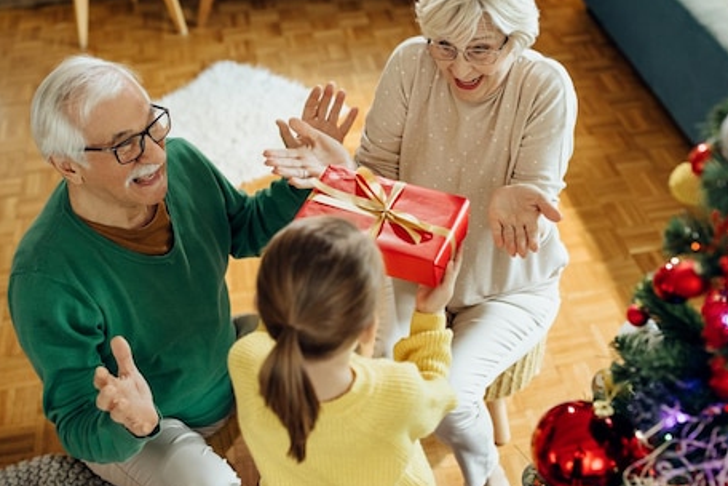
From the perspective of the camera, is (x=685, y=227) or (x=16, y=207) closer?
(x=685, y=227)

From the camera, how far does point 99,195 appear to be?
1.69m

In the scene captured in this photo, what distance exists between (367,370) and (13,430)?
1.43 metres

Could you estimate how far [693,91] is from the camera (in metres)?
3.00

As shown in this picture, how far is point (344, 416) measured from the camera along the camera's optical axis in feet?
4.29

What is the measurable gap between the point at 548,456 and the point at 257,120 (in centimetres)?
230

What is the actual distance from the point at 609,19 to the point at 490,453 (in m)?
2.20

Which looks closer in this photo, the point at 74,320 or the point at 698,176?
the point at 698,176

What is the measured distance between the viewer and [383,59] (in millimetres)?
3700

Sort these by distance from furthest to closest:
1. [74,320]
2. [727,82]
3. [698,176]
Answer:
1. [727,82]
2. [74,320]
3. [698,176]

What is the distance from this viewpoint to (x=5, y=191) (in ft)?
10.3

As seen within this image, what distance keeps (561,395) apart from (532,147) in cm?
81

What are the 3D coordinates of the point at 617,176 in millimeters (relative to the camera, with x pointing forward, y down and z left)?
(3052, -228, -871)

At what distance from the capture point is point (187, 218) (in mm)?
1823

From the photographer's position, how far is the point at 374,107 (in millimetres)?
2019

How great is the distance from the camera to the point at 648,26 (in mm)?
3240

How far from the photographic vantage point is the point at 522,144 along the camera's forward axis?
190 cm

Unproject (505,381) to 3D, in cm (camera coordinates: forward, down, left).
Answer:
(208, 32, -33)

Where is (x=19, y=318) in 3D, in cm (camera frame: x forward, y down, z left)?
(165, 14, 63)

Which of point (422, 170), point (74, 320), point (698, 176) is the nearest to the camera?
point (698, 176)

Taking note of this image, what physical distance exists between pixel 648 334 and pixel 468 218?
71cm

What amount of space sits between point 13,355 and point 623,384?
1.94 meters

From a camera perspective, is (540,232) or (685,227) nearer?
(685,227)
